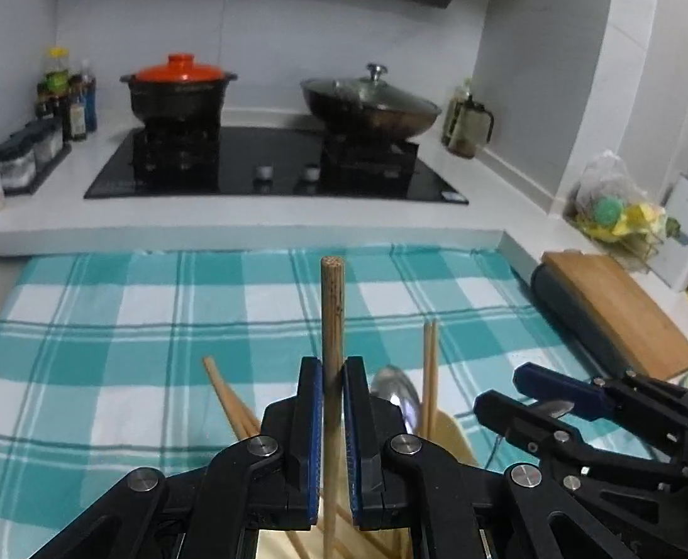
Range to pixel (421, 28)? Approximately 94.7 centimetres.
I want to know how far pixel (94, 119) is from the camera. Depth: 80.8 centimetres.
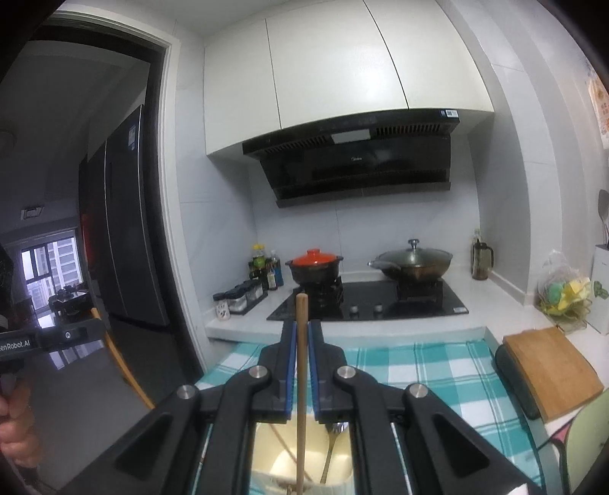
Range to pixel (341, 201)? Approximately 115.4 centimetres.
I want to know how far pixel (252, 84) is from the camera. Depth: 77.5 centimetres.
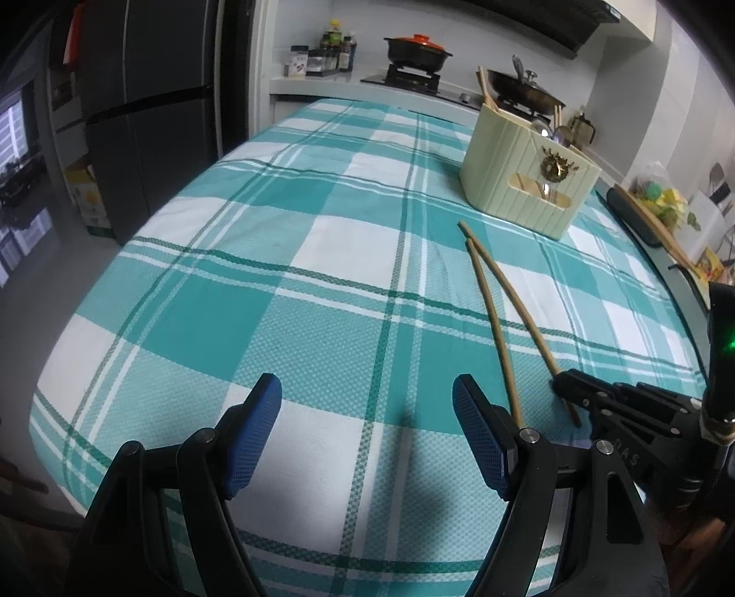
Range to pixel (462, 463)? Approximately 13.1 centimetres.
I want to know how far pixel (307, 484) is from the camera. Depth: 11.4 centimetres.
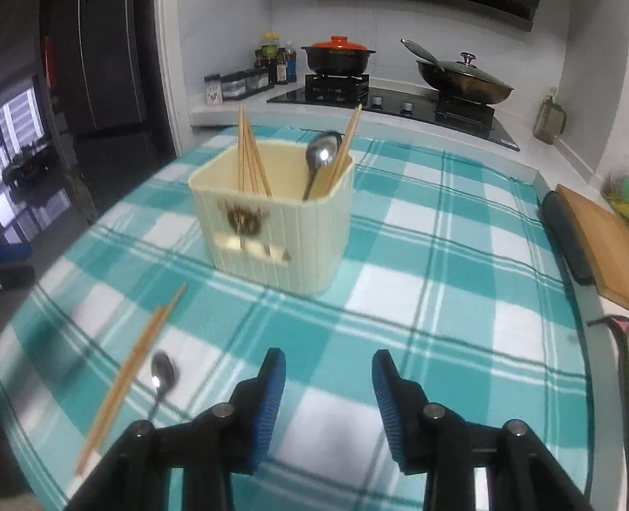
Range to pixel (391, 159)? Approximately 58.4 centimetres.
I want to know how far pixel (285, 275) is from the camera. Depth: 30.2 centimetres.
